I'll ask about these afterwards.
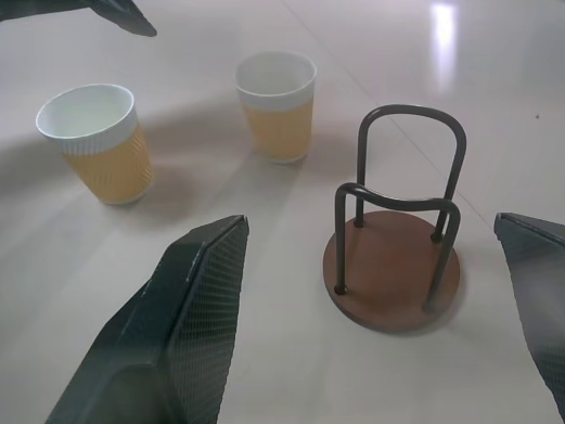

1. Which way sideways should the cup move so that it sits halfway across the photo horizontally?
right
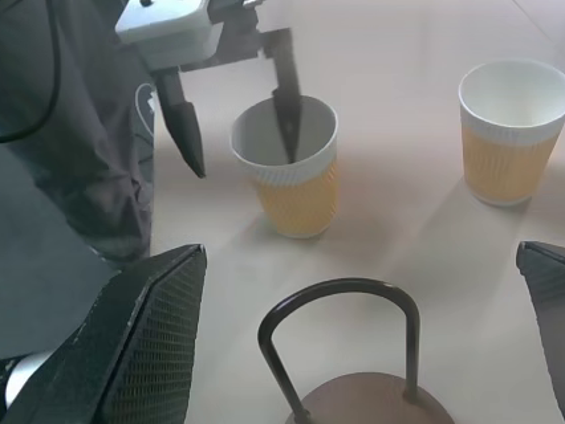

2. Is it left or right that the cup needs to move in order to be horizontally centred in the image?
left
